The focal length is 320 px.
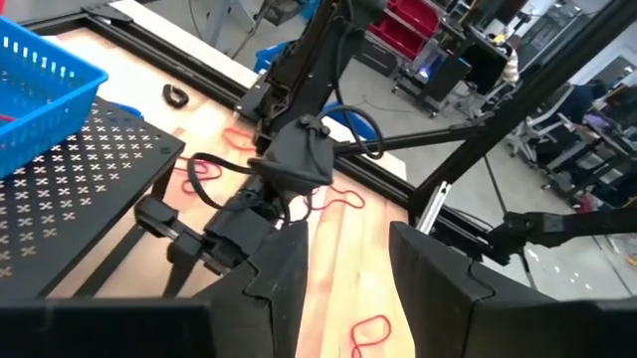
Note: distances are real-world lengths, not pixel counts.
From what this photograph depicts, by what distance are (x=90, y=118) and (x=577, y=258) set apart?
4.119 m

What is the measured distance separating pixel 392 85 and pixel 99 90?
3687mm

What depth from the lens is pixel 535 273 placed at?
259.9cm

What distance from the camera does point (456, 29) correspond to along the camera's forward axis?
3.420 metres

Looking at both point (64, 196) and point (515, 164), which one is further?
point (515, 164)

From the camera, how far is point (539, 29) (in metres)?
3.765

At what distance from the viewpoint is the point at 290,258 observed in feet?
0.252

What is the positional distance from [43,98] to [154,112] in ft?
0.882

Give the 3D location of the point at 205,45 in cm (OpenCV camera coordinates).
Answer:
(-26.6, -31.5, 73.9)

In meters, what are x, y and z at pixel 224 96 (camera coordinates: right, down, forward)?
(-0.187, -0.164, 0.622)

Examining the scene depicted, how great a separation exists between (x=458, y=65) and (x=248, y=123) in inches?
138.89

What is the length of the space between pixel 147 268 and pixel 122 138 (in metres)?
0.155

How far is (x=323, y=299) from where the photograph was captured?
1.470ft

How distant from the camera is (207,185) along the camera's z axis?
479 millimetres

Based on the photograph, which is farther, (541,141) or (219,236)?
(541,141)

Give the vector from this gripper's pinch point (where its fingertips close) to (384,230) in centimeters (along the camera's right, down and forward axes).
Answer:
(11.2, 7.4, 51.0)

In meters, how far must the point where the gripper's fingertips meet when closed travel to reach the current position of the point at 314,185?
0.191

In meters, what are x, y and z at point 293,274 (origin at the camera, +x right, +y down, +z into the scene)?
(-0.007, 0.022, 0.077)

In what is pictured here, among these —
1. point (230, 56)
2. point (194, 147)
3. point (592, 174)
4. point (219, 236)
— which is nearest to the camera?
point (219, 236)

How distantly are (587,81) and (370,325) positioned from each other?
15.725ft

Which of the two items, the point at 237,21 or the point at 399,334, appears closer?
the point at 399,334

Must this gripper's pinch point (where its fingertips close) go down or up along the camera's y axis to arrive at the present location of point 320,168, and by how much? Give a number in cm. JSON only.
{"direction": "up", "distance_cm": 3.1}

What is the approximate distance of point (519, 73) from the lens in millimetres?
3970

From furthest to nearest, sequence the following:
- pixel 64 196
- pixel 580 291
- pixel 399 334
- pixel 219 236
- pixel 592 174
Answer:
1. pixel 592 174
2. pixel 580 291
3. pixel 399 334
4. pixel 219 236
5. pixel 64 196

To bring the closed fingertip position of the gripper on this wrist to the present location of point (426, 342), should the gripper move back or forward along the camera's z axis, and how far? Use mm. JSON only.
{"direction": "back", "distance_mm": 32}

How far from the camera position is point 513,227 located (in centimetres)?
70.6

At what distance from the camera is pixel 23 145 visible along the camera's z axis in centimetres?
20.9
